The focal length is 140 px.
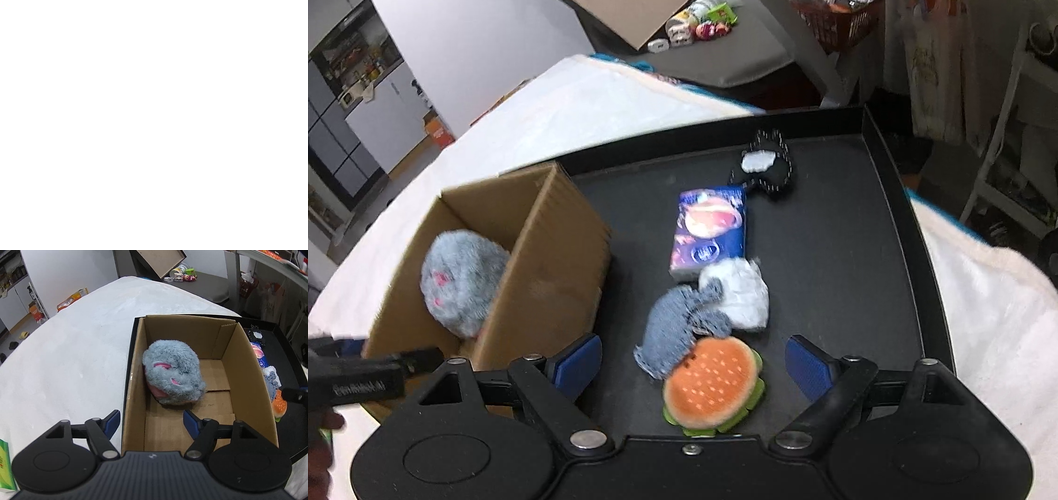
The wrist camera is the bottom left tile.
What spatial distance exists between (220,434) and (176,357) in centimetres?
10.9

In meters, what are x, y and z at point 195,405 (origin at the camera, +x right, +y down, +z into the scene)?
(0.069, 0.043, 0.214)

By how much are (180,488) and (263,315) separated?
778 millimetres

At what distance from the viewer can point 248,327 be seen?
0.30 metres

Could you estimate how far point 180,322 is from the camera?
196 millimetres

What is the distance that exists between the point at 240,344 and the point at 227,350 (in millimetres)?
42

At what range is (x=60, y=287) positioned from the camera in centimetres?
97.1

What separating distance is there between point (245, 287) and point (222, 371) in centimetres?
49.3

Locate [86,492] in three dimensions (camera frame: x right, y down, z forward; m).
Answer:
(-0.023, 0.040, 0.034)

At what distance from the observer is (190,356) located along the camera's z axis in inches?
6.78

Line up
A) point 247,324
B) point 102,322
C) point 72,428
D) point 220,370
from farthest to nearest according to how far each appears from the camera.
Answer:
1. point 102,322
2. point 247,324
3. point 220,370
4. point 72,428

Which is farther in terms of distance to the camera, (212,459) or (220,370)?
(220,370)

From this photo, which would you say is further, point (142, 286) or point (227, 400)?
point (142, 286)

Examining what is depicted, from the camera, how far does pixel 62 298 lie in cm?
106.0

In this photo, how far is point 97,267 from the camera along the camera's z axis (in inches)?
43.24

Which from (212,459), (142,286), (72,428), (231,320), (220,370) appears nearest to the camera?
(212,459)

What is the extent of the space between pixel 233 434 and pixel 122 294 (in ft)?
1.79

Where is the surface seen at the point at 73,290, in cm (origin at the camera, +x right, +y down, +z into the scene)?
(-79.1, -89.3, 108.4)

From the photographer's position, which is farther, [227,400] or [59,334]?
[59,334]

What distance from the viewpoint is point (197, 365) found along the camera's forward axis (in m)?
0.17

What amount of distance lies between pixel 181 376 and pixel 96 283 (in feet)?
5.21

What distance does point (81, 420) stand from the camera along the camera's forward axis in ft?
0.72

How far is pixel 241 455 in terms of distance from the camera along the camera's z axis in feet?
0.17
